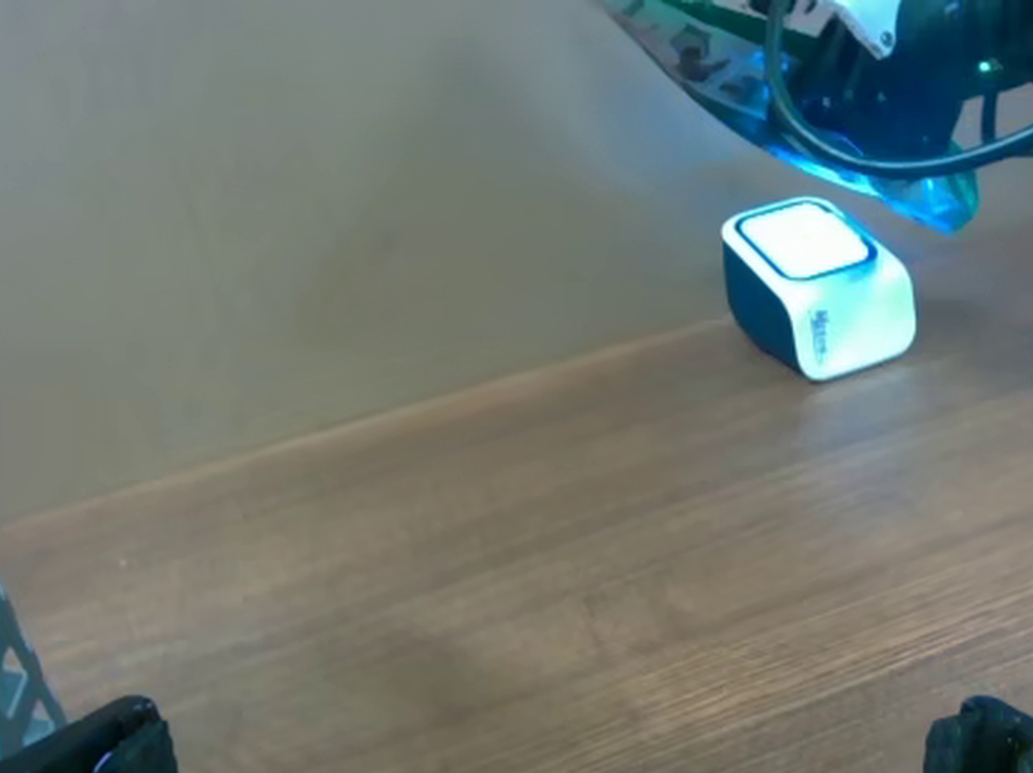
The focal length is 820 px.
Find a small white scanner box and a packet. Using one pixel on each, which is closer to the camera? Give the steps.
Small white scanner box: at (819, 286), depth: about 51.1 cm
Packet: at (766, 73), depth: about 38.3 cm
Comparison: 38.3 < 51.1
Closer to the camera: packet
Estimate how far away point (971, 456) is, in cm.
42.8
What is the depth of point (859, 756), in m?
0.286
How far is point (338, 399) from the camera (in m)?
0.611
